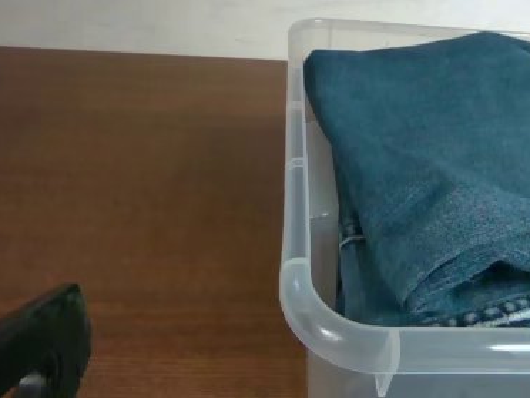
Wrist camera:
**What distance is the container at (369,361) from the robot's fingertips? Tell me briefly.**
About 4.6 cm straight-line.

**What distance is the dark blue jeans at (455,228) from the robot's fingertips? Tell me briefly.**
About 9.6 cm straight-line.

